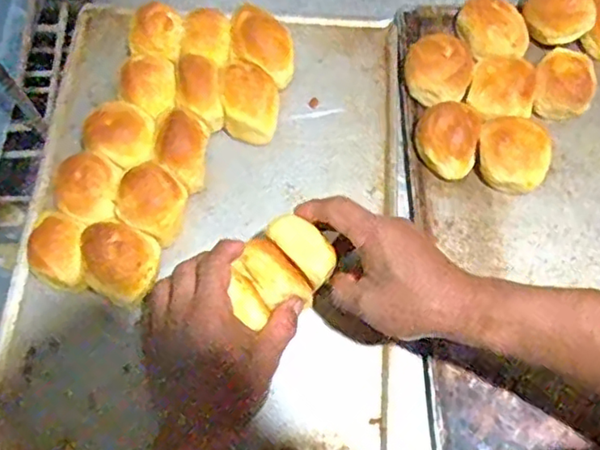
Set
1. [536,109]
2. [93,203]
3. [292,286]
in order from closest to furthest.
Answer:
1. [292,286]
2. [93,203]
3. [536,109]

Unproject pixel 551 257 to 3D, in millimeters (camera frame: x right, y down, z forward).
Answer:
(225, 29, 552)

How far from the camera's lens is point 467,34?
615 mm

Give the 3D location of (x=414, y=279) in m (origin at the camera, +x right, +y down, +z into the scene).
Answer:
(0.080, 0.038, 0.428)

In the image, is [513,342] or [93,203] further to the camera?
[93,203]

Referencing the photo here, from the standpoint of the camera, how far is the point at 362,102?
60.1 centimetres

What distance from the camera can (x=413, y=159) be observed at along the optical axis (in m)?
0.586

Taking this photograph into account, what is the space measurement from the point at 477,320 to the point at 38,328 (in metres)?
0.357

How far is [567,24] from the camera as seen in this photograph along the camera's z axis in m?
0.594

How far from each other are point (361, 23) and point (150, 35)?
0.214 metres

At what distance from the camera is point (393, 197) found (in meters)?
0.570

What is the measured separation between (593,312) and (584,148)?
0.814ft

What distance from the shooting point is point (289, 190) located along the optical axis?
568 mm

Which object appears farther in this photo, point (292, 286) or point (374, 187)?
point (374, 187)

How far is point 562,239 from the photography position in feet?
1.833

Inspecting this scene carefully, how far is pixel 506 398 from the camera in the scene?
1.640ft

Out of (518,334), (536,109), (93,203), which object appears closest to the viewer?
(518,334)

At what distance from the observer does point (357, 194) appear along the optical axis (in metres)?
0.570

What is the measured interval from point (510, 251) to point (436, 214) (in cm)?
7.3

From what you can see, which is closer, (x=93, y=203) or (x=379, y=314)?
(x=379, y=314)

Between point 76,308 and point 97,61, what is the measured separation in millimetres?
248

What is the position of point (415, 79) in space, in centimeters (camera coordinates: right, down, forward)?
(11.2, -14.1, 59.7)

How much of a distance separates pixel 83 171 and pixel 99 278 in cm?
9.5
